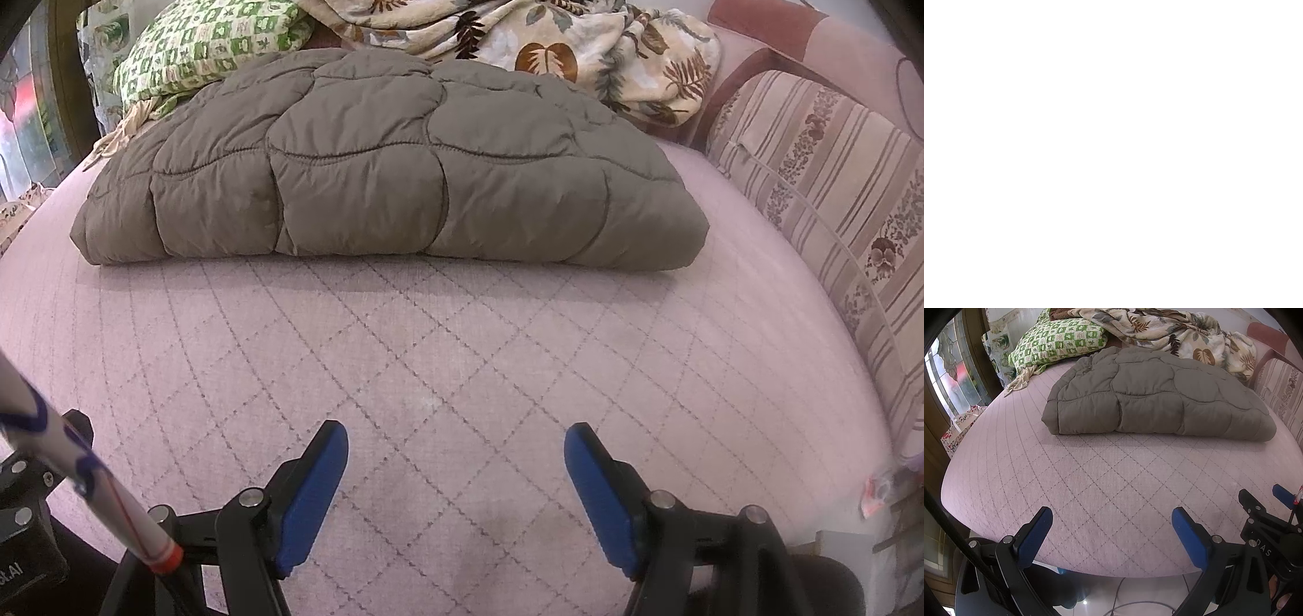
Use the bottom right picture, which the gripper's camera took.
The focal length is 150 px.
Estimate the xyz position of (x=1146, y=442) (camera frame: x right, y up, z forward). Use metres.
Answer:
(0.057, 0.039, 0.240)

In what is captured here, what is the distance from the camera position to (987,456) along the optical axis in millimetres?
246

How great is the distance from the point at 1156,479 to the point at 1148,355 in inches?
9.92

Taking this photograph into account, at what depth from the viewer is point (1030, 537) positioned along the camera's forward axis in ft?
0.235

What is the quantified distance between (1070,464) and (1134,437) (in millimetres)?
117

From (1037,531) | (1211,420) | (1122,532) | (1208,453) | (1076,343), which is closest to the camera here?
(1037,531)

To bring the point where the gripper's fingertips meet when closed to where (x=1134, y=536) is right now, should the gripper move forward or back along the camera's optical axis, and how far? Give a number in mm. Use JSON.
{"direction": "forward", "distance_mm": 28}

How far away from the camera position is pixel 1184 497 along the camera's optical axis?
178 mm

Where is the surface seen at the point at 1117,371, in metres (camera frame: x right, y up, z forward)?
(0.009, 0.157, 0.205)

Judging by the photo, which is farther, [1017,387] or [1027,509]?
[1017,387]

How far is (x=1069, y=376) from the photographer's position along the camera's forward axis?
0.254 m

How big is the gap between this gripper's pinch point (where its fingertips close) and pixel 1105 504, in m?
0.054

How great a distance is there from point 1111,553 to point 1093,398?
209mm

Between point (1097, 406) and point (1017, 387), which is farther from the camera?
point (1017, 387)

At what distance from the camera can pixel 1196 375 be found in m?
0.197

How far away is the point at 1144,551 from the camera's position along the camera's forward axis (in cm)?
14.8

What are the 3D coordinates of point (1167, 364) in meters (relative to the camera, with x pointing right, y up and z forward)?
(0.106, 0.193, 0.213)

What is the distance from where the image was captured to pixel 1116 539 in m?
0.158

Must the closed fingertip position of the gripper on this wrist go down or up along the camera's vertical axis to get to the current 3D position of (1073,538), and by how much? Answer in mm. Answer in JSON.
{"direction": "down", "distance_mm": 54}

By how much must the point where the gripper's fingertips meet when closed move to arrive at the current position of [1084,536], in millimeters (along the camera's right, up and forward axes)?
(-34, -50, 31)

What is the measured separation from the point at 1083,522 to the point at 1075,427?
14.2cm

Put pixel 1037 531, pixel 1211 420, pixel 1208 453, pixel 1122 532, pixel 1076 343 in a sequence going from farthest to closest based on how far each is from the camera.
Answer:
pixel 1076 343, pixel 1208 453, pixel 1211 420, pixel 1122 532, pixel 1037 531

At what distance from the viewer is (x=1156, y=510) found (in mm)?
173

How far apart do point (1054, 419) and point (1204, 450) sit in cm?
26.5

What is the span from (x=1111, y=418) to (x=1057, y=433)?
0.106 m

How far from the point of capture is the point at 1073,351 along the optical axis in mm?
473

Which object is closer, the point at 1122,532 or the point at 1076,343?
the point at 1122,532
